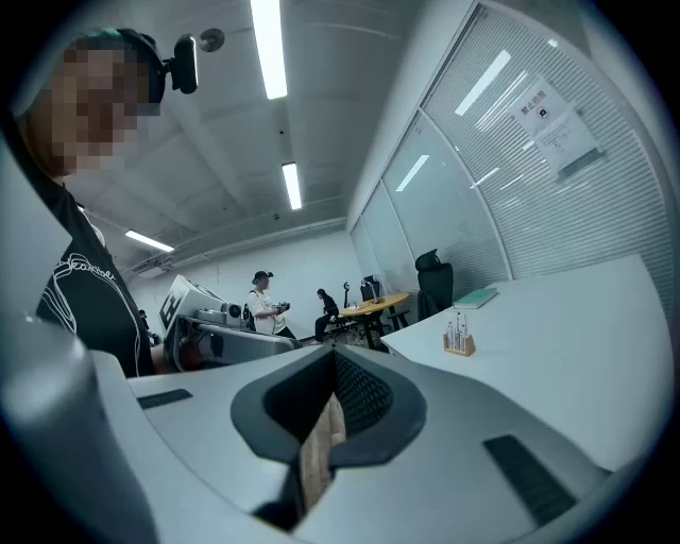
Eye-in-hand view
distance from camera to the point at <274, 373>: 0.2 ft
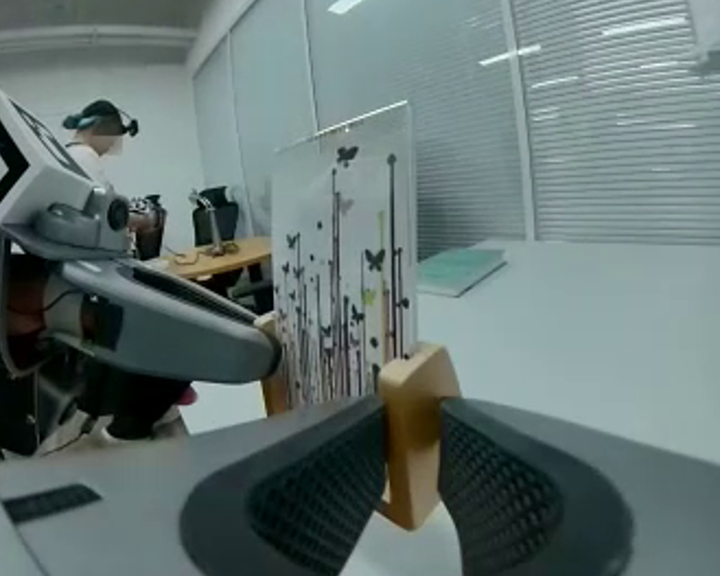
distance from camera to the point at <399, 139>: 0.3 ft
